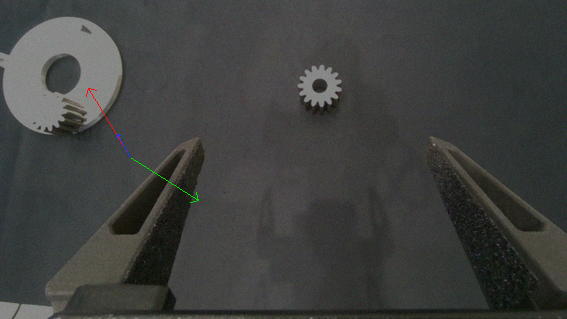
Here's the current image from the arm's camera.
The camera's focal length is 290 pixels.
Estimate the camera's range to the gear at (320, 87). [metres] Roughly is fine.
0.29 m
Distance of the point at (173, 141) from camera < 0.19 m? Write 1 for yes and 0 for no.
0
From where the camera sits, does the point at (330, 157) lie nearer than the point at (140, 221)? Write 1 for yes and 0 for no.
0
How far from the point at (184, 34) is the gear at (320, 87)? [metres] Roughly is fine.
0.17 m
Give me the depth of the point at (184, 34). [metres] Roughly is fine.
0.32 m
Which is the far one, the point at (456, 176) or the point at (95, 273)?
The point at (456, 176)
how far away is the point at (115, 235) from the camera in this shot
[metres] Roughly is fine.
0.08 m
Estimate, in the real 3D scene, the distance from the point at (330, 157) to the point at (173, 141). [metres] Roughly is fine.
0.17 m
